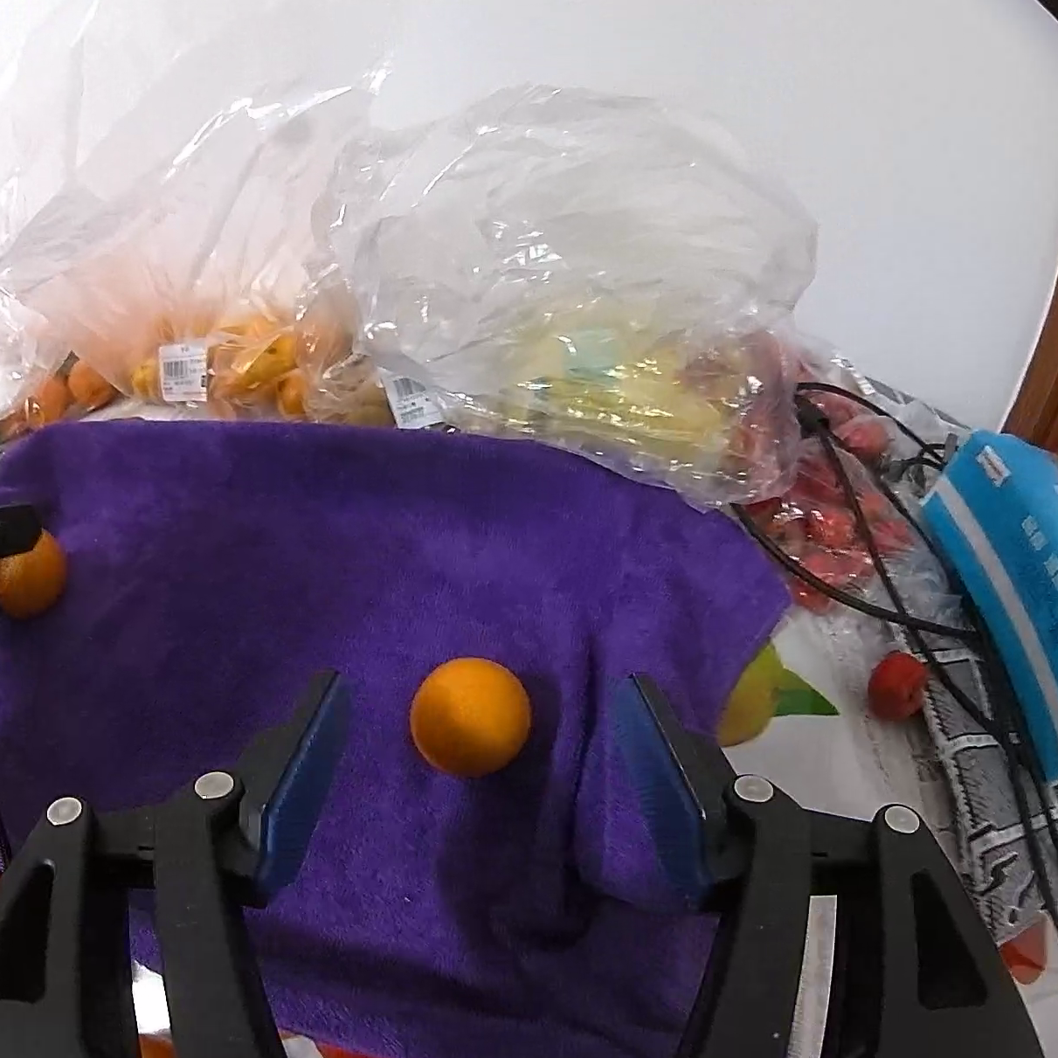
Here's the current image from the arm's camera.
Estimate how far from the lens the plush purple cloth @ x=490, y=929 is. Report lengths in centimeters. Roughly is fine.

12

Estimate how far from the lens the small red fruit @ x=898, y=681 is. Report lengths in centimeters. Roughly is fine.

15

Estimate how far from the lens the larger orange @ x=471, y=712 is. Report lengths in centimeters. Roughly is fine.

14

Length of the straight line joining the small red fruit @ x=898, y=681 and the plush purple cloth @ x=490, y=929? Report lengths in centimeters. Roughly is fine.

17

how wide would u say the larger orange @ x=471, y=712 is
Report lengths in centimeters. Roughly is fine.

3

